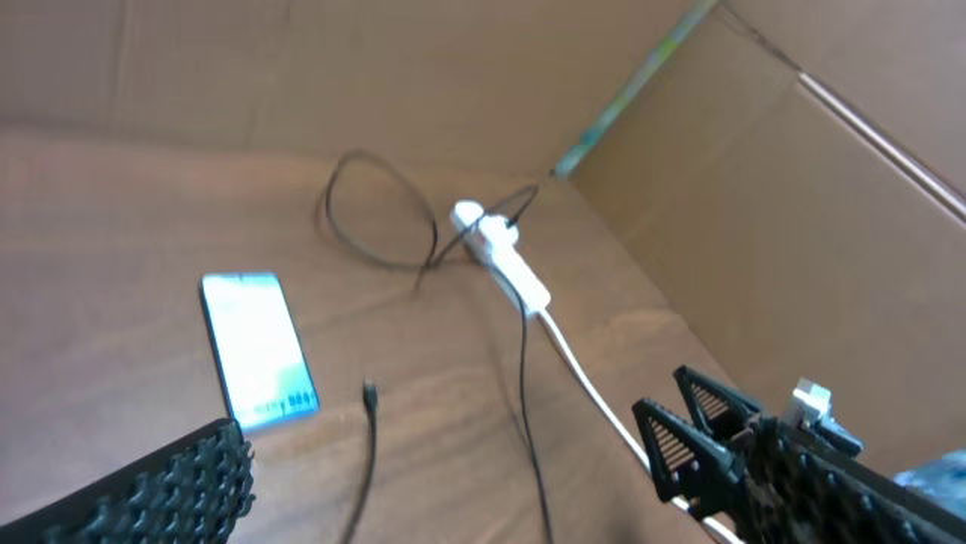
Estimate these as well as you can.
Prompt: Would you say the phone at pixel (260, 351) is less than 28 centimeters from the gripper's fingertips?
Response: No.

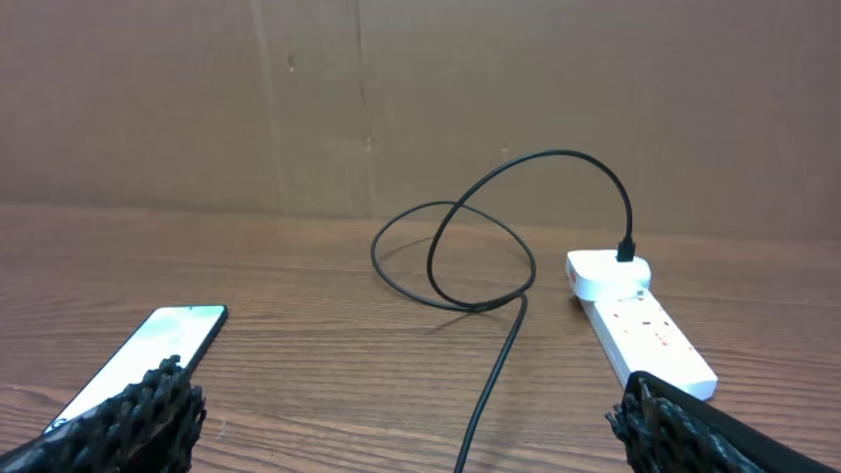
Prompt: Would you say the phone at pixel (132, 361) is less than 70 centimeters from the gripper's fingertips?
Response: Yes.

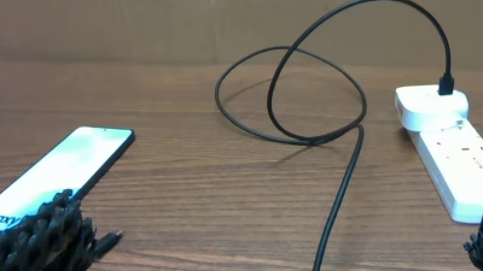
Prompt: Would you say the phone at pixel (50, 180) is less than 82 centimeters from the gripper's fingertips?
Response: Yes.

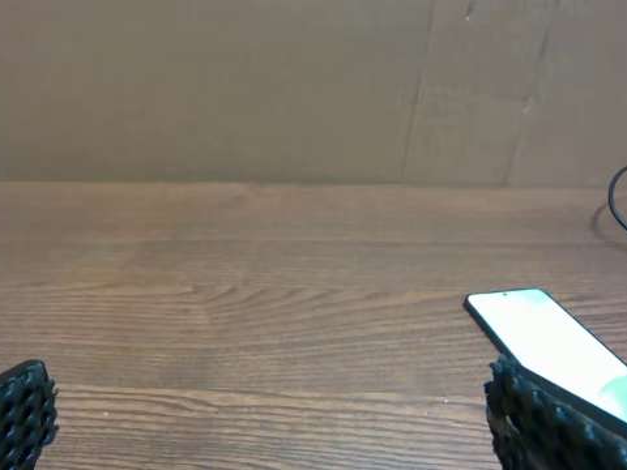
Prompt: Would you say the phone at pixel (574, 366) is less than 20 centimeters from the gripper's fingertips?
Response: No.

